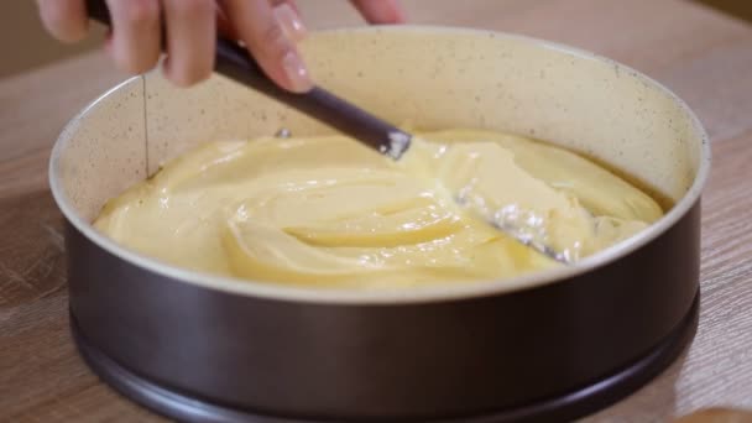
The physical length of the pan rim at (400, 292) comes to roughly 23.5 centimeters.
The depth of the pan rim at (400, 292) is 61.3 centimeters.
